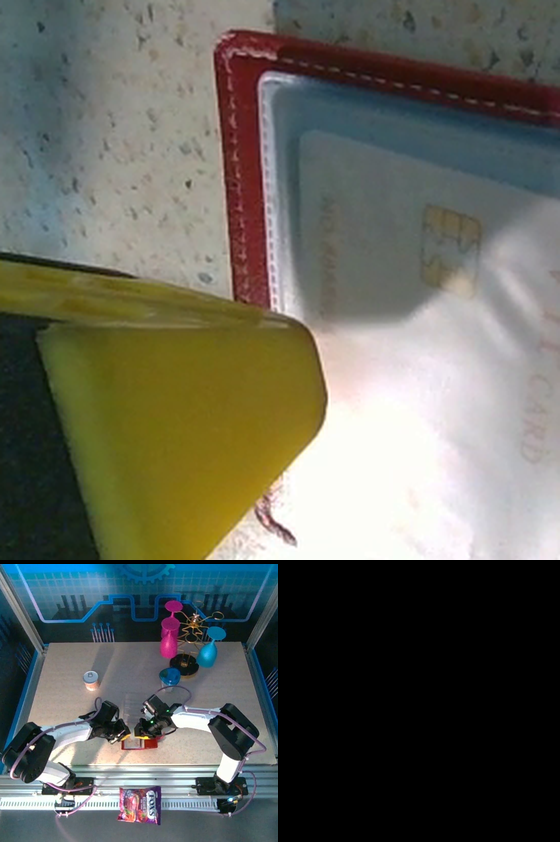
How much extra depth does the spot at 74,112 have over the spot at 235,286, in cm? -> approx. 3.3 cm
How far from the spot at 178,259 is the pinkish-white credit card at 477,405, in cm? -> approx. 8.8 cm
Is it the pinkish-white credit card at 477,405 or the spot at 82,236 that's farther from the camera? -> the spot at 82,236
